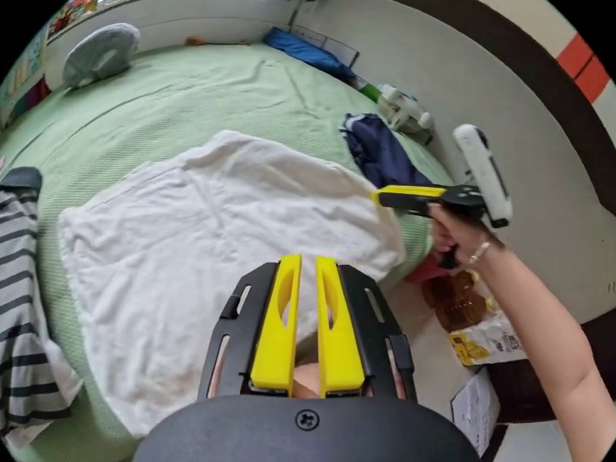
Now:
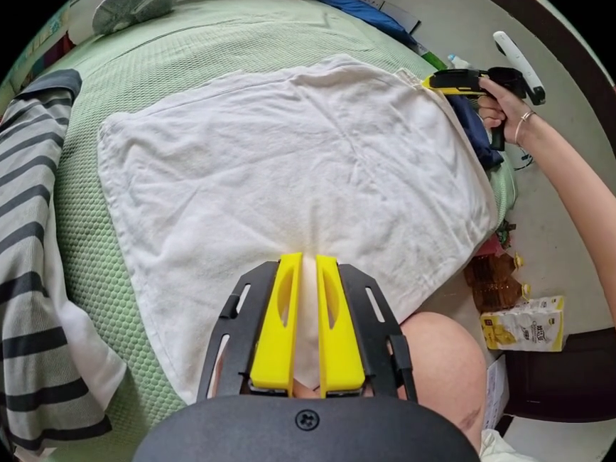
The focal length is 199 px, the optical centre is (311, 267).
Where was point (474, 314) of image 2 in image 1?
[442, 334]
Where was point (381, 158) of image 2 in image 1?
[246, 226]
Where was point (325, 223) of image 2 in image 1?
[188, 292]
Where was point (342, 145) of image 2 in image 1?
[211, 223]
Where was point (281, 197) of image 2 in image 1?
[160, 275]
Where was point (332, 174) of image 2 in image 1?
[198, 250]
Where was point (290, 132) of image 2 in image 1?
[173, 219]
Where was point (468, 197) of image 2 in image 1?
[358, 237]
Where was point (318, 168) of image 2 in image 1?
[188, 247]
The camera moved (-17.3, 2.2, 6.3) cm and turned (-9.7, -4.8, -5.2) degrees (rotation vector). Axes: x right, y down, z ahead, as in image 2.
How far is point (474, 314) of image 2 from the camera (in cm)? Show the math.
Same point in image 1: (442, 334)
Lens distortion: too large to triangulate
Depth ≈ 108.0 cm
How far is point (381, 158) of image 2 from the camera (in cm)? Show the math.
Same point in image 1: (246, 226)
Lens distortion: too large to triangulate
Depth ≈ 25.1 cm
